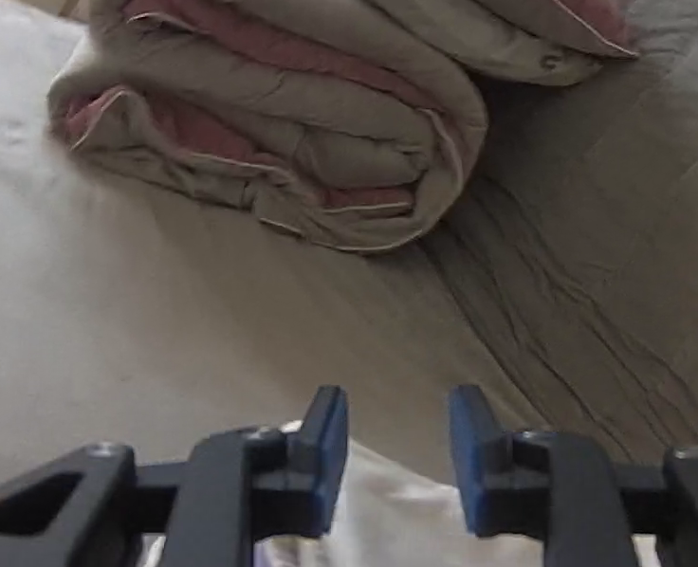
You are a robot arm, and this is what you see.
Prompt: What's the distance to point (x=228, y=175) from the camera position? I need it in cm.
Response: 77.1 cm

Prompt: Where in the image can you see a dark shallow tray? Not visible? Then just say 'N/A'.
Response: N/A

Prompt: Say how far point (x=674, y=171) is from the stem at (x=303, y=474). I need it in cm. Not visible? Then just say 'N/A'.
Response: N/A

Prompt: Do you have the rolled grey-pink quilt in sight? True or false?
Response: True

